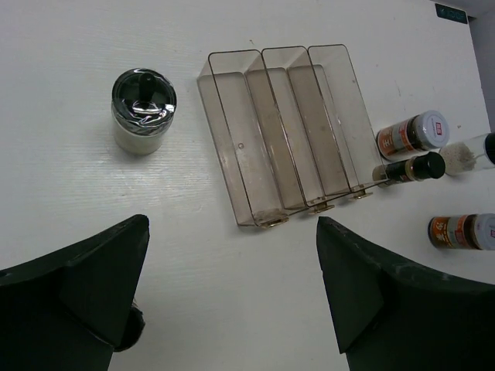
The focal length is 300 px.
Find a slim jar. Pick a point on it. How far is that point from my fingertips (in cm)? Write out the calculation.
Where the fingertips would meet: at (230, 222), depth: about 14.9 cm
Slim jar: at (472, 154), depth: about 55.4 cm
Ahead = object depth - fingertip depth = 55.4 - 14.9 = 40.5 cm
Right of the fingertips: about 43.1 cm
Down from the fingertips: about -7.9 cm
Total distance = sqrt(ahead^2 + right^2 + down^2) = sqrt(40.5^2 + 43.1^2 + (-7.9)^2) = 59.7 cm
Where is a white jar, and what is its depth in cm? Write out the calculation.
Location: (143, 94)
Edge pixels: (112, 112), (174, 112)
Span in pixels = 174 - 112 = 62 px
True span: about 5.8 cm
Distance from the camera = focal length * true span / span in pixels = 300 * 5.8 / 62 = 28.1 cm
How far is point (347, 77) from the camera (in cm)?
49.2
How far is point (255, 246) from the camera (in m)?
0.43
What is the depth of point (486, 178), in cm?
65.9
